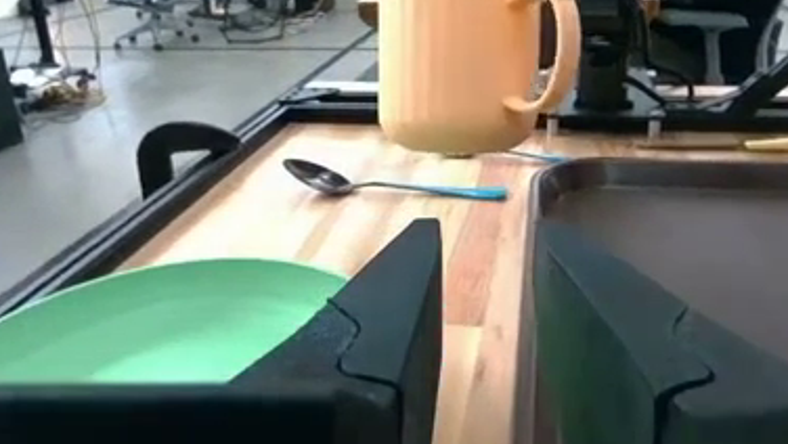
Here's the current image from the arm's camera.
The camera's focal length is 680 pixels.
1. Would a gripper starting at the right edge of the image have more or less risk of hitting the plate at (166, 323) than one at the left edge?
less
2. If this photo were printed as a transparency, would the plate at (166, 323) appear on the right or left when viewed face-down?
right
